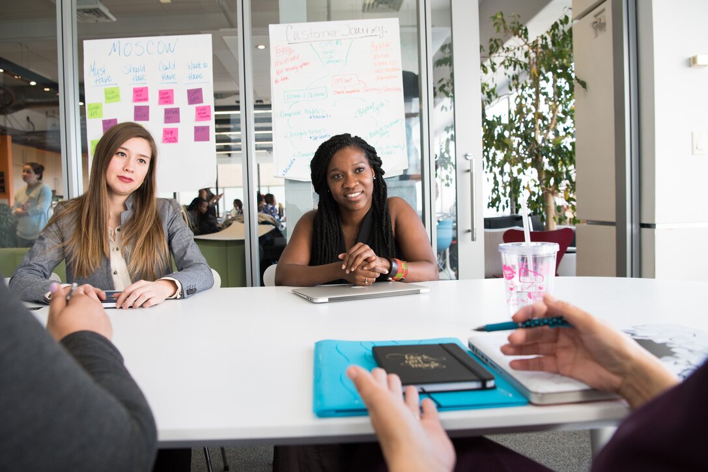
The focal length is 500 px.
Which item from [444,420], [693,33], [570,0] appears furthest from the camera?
[570,0]

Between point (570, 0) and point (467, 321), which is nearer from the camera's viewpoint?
point (467, 321)

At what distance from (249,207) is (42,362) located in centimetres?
276

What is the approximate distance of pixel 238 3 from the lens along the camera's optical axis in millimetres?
3162

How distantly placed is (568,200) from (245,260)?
3193mm

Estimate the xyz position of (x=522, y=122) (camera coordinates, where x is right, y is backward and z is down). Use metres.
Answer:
(1.72, -5.14, -1.17)

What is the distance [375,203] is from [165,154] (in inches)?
66.7

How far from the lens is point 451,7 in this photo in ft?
10.3

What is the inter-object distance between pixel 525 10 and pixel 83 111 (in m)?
4.50

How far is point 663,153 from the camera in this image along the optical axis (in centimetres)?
306

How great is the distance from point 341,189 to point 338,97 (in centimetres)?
122

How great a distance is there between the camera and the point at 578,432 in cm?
216

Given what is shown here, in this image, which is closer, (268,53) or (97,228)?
(97,228)

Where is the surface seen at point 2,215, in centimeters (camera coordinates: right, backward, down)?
(-233, -332, -14)

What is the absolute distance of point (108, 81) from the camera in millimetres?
3224

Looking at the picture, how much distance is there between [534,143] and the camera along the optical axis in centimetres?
504

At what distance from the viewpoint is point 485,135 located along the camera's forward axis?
16.8ft

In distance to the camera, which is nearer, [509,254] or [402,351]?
[402,351]

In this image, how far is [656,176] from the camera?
121 inches

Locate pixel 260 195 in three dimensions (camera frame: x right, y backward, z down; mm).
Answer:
(-592, -3187, -256)

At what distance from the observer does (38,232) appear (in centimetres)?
334

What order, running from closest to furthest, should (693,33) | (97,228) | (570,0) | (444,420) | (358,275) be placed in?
(444,420)
(358,275)
(97,228)
(693,33)
(570,0)

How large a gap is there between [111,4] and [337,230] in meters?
2.40
